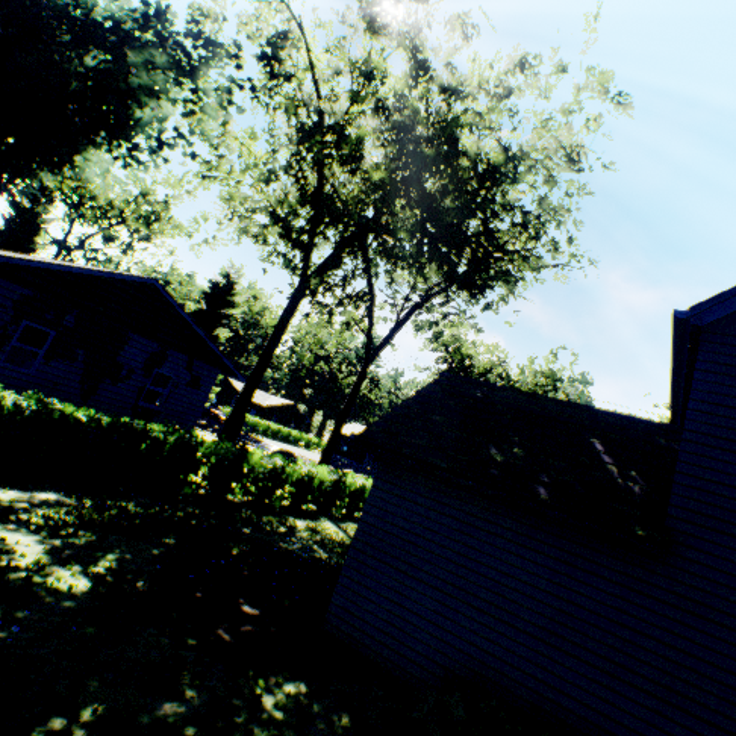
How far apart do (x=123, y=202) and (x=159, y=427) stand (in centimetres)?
3607

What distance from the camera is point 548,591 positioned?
24.9ft

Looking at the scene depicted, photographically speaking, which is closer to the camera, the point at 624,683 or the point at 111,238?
the point at 624,683

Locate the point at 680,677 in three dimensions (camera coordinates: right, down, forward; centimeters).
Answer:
(420, 412, 645)

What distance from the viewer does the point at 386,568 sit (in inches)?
357

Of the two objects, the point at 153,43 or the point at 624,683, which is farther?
the point at 153,43

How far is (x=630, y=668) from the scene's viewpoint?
6769mm

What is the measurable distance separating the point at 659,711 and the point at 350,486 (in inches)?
739

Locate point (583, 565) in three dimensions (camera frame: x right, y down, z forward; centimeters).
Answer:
(334, 301, 742)

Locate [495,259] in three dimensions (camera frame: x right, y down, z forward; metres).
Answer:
(7.03, -5.97, 25.51)

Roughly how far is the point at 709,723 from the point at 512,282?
21975 millimetres

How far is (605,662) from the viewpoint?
694cm

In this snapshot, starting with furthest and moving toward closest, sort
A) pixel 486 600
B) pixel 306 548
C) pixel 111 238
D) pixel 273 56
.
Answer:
pixel 111 238
pixel 273 56
pixel 306 548
pixel 486 600

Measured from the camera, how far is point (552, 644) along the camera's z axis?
7.35 metres

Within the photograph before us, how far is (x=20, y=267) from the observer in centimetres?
1646

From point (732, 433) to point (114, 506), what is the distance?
13.3 m

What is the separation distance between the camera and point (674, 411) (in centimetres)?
1183

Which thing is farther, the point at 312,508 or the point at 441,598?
the point at 312,508

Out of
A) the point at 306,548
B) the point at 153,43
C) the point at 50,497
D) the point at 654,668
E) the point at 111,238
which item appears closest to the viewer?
the point at 654,668

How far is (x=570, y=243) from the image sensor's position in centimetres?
2423

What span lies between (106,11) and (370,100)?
9660 mm

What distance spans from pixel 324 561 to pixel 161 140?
54.1 ft

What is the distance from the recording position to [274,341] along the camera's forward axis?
25.6 metres
